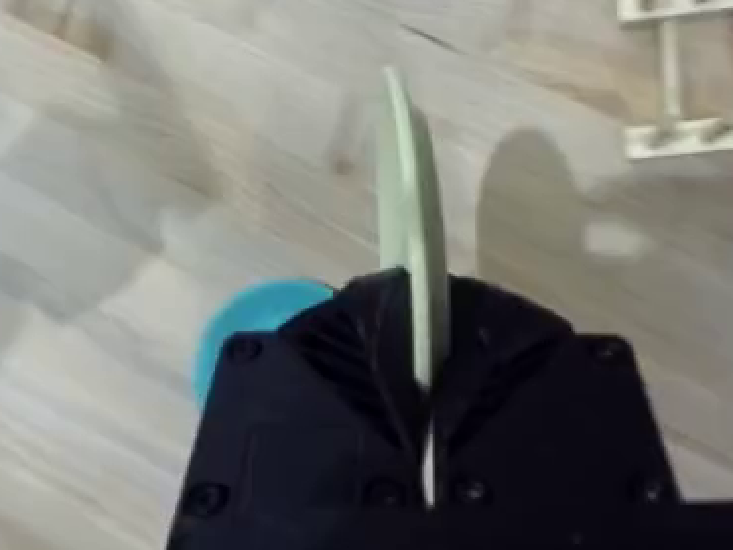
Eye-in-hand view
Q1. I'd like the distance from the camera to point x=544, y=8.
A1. 36.5 cm

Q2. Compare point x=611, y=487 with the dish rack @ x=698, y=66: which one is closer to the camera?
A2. Point x=611, y=487

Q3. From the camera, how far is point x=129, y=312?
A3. 44.6 cm

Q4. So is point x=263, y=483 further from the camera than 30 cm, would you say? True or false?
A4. False

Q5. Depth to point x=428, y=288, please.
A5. 16.5 cm

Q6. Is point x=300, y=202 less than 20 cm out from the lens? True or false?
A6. False

